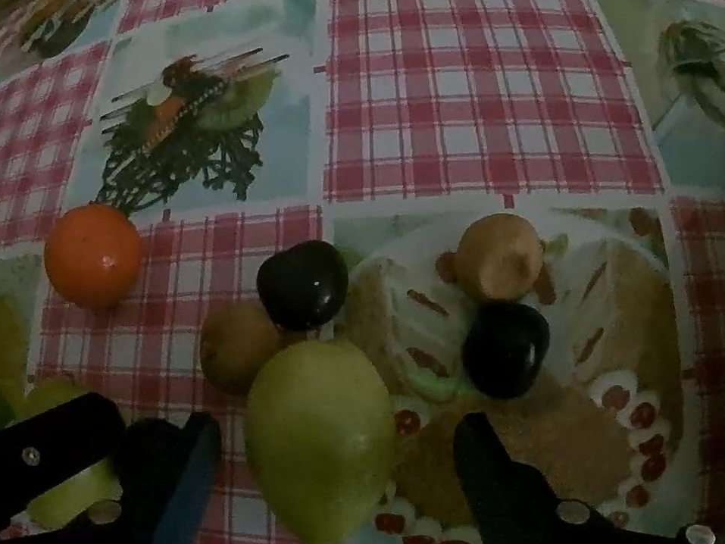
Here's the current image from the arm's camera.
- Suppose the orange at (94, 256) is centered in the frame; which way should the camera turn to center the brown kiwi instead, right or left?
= right
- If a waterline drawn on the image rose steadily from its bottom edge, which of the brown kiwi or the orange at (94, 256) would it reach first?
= the brown kiwi
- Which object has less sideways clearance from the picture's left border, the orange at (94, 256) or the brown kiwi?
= the orange
